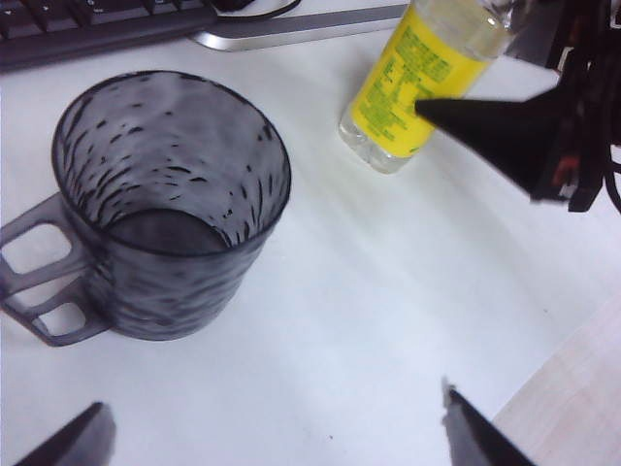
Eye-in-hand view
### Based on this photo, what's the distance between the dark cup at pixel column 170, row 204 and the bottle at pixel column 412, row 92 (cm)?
Best guess: 15.3cm.

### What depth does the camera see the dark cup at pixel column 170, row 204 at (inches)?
The depth is 9.4in.

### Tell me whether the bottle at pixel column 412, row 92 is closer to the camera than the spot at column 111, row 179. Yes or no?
No.

